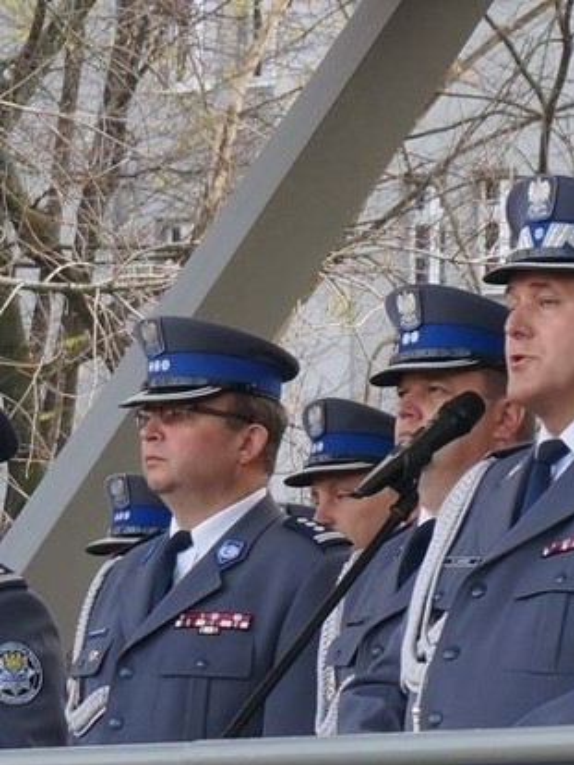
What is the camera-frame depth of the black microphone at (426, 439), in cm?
888.9
